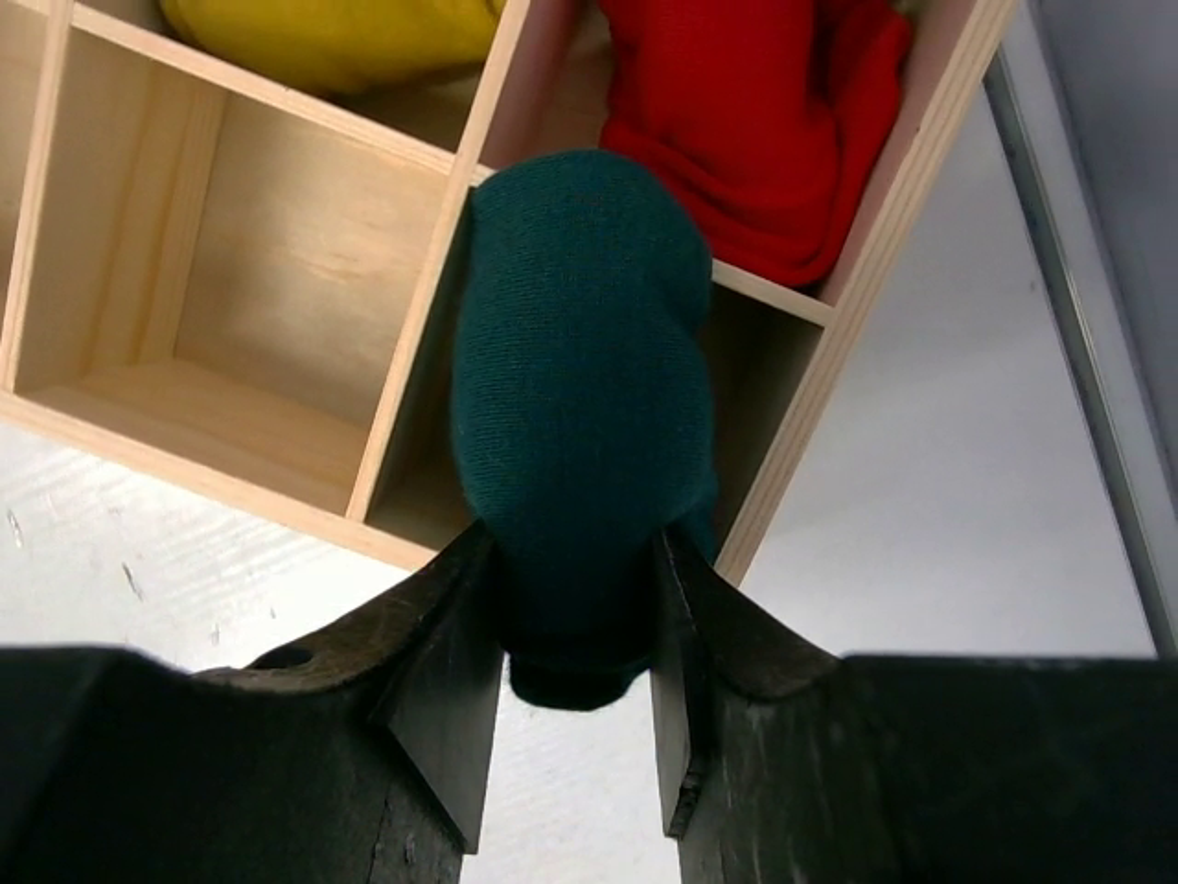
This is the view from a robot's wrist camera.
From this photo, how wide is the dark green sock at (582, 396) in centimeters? 4.5
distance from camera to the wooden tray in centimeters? 18.5
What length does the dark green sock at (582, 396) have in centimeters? 9.8
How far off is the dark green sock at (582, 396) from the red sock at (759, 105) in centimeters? 6.5
